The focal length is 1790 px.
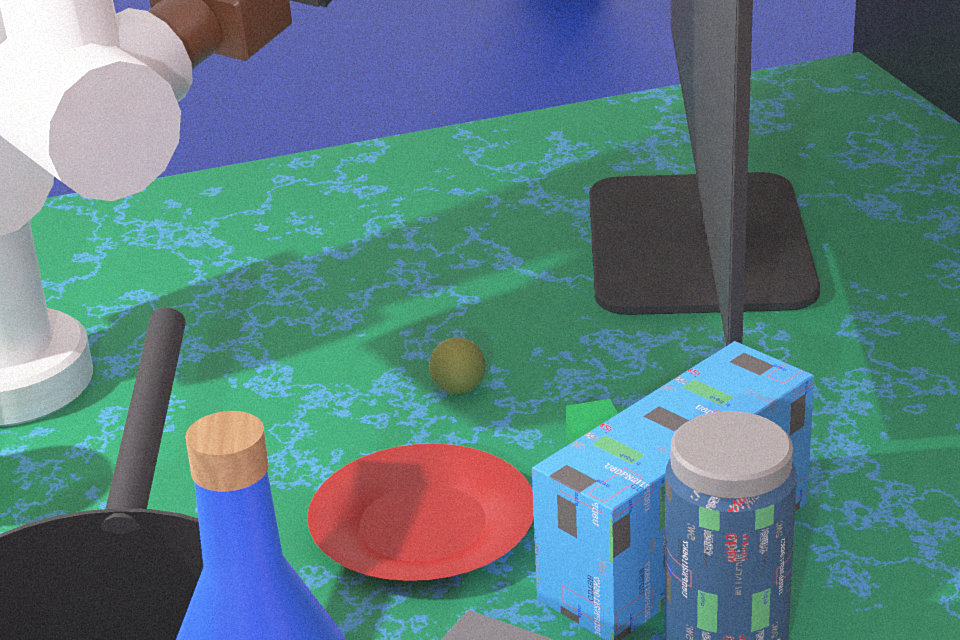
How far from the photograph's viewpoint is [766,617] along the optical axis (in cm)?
97.6

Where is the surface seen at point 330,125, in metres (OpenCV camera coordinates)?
(-0.271, -0.352, 3.245)

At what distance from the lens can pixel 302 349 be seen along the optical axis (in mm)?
1323

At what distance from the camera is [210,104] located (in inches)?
132.04

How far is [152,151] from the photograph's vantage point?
1.105 m

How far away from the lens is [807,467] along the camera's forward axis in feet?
3.658

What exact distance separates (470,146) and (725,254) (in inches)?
20.15

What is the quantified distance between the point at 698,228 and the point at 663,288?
101 millimetres

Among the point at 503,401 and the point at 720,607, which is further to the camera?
the point at 503,401

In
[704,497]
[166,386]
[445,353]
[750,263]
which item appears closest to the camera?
[704,497]

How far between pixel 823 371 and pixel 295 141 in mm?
2043

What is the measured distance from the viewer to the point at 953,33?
1587mm

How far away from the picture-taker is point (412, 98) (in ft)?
10.933

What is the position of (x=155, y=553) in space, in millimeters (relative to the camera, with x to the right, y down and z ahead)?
(-177, 127, 975)

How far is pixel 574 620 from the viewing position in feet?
3.420

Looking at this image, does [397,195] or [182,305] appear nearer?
[182,305]

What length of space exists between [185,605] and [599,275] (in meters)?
0.503
